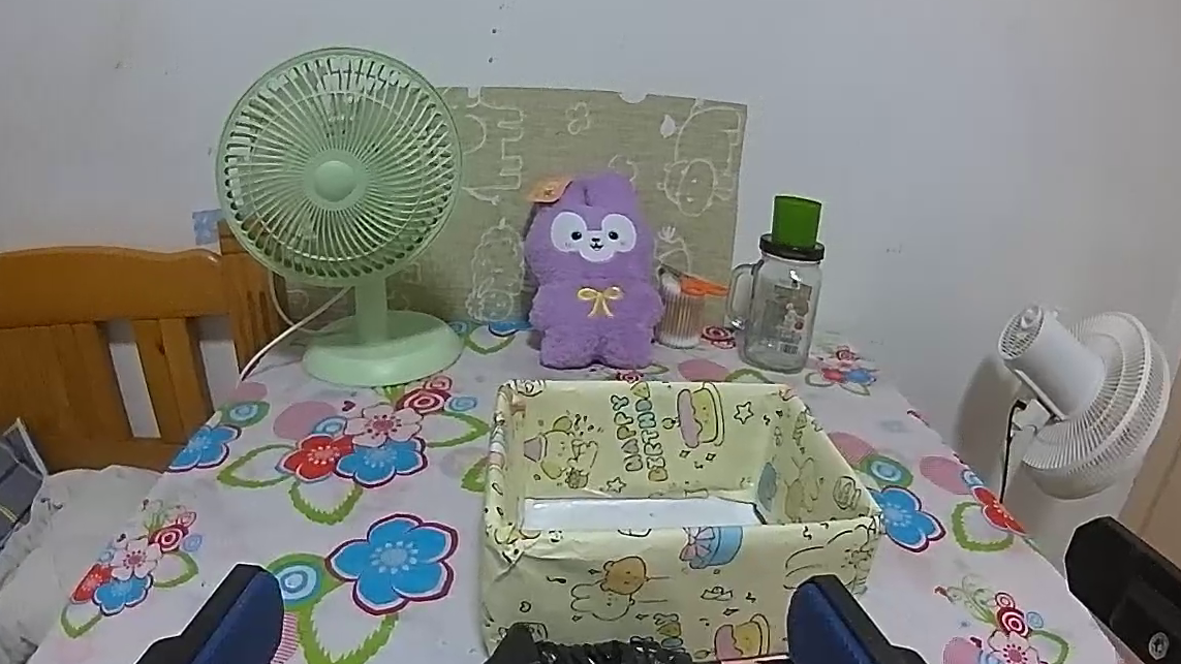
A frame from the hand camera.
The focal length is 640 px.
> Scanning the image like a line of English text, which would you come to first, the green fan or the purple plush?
The green fan.
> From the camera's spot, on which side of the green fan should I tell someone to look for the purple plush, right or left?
Right.
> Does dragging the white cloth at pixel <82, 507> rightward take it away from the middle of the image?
No.
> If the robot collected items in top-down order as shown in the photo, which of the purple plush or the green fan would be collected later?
The purple plush.
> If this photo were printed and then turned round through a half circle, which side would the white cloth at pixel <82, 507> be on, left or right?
Right.
